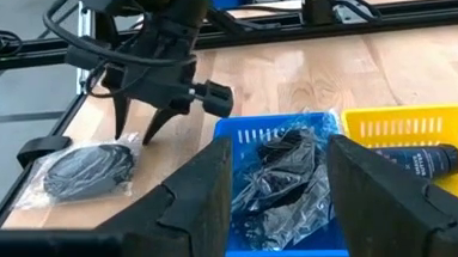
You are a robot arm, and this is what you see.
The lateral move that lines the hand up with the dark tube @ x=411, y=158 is 5.3 in right.
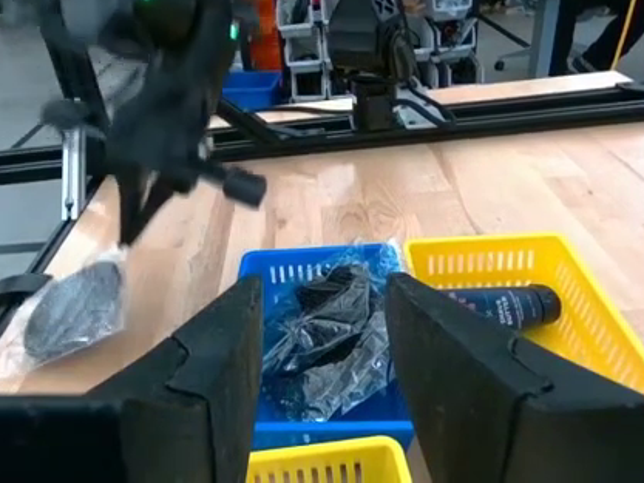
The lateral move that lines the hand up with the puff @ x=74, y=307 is 7.2 in left.
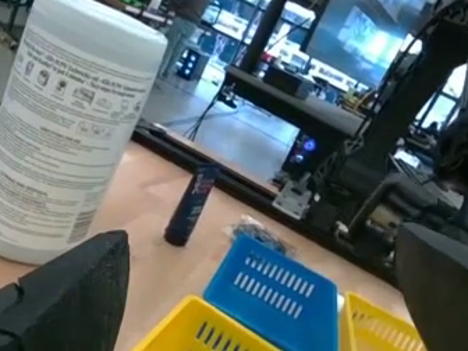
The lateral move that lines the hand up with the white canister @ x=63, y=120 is 4.9 in left.
